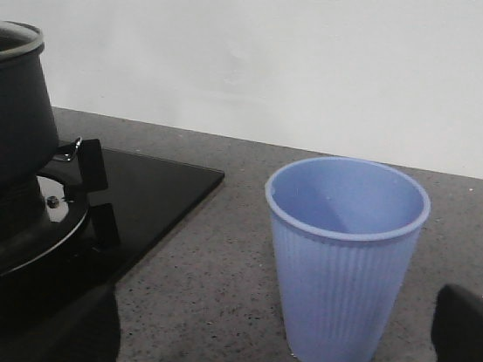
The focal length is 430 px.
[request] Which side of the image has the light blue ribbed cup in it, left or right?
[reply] right
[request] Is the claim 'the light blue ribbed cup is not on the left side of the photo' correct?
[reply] yes
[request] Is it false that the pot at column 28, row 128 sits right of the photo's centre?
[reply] yes
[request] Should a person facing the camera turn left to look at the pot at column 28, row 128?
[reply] no
